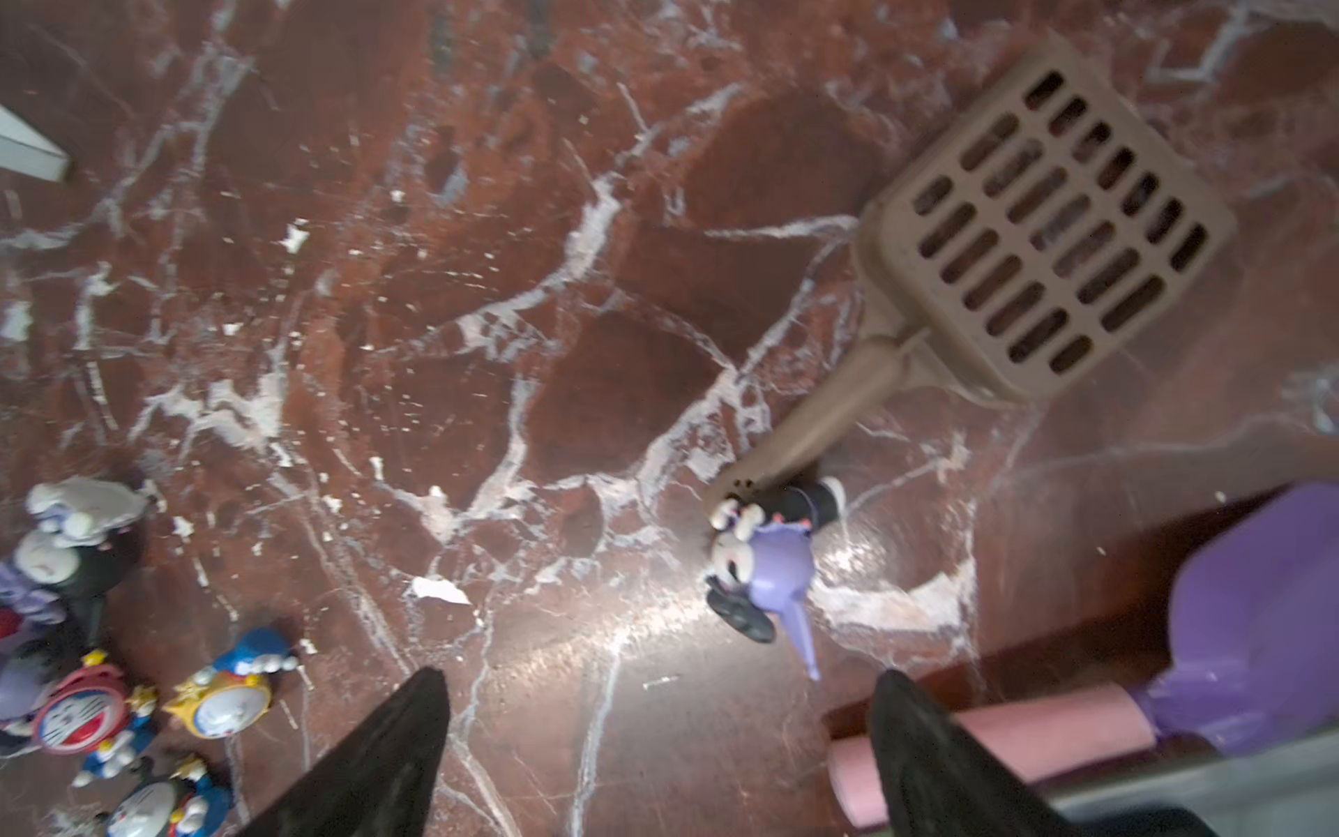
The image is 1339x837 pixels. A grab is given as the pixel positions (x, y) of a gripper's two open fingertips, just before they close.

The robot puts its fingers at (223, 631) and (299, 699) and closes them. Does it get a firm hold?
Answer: Yes

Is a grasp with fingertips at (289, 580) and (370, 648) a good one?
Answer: No

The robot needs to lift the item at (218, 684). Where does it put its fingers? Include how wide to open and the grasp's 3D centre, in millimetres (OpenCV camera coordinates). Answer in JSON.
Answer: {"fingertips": [[222, 632], [294, 713]], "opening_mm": 49, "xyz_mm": [-184, 109, 220]}

